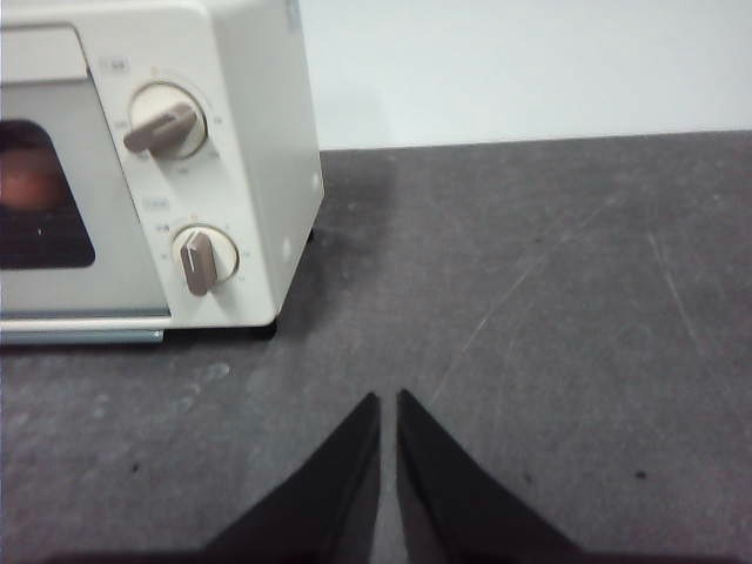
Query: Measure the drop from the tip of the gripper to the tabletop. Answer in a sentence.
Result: To bring its tips level with the tabletop, the hand must descend 12.6 centimeters.
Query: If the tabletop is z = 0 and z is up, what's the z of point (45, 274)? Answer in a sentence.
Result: Point (45, 274) is 6.5 centimeters above the tabletop.
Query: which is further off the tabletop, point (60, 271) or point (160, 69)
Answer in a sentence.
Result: Of point (60, 271) and point (160, 69), point (160, 69) is higher.
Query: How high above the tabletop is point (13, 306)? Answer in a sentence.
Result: Point (13, 306) is 4.3 centimeters above the tabletop.
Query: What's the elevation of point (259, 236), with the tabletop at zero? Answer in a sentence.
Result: Point (259, 236) is 8.7 centimeters above the tabletop.
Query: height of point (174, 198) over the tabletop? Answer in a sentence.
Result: Measured up from the tabletop, point (174, 198) is at 11.2 centimeters.
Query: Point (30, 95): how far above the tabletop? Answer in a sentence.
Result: Relative to the tabletop, the height of point (30, 95) is 16.7 centimeters.
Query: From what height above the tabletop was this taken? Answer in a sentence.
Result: The camera is 21.5 centimeters above the tabletop.
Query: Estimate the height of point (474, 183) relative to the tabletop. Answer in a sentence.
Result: Point (474, 183) is 0.0 centimeters above the tabletop.
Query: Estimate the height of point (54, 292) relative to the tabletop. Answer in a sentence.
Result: Relative to the tabletop, the height of point (54, 292) is 5.3 centimeters.
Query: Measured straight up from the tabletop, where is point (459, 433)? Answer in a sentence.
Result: Measured up from the tabletop, point (459, 433) is at 0.0 centimeters.
